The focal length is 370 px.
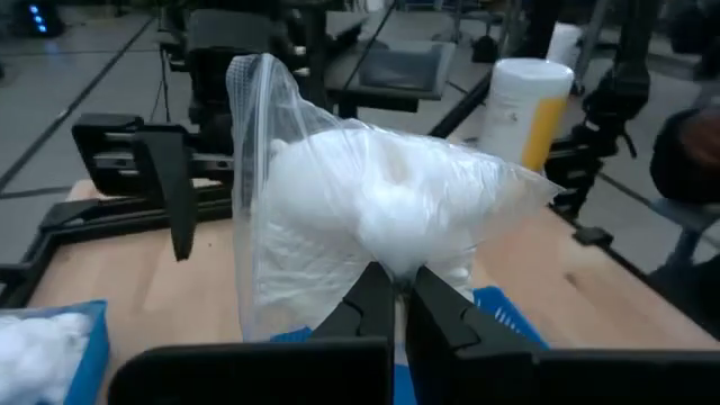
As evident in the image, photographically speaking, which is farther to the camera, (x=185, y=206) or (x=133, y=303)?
(x=133, y=303)

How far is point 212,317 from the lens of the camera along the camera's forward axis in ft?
1.304

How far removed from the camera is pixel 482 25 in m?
5.281

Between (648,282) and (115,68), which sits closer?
(648,282)

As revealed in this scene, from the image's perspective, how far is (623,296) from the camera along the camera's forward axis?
0.442 meters

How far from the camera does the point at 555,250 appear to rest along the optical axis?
1.667 ft

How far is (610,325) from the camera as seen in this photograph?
40.5 cm

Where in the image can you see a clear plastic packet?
(360, 214)

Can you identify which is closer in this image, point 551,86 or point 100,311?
point 100,311

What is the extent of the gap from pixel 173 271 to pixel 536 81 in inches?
20.60

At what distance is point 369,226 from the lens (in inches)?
4.14

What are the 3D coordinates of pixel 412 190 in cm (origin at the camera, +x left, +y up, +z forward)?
(-1.5, 0.5, 11.3)

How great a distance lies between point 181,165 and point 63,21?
19.373ft

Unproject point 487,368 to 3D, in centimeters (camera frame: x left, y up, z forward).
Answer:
(-1.7, -2.2, 4.9)

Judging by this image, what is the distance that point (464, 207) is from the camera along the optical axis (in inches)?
4.51

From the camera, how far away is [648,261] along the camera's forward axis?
1.692 m

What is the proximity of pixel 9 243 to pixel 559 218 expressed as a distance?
225.7 centimetres

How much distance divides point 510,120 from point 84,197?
64.9 cm
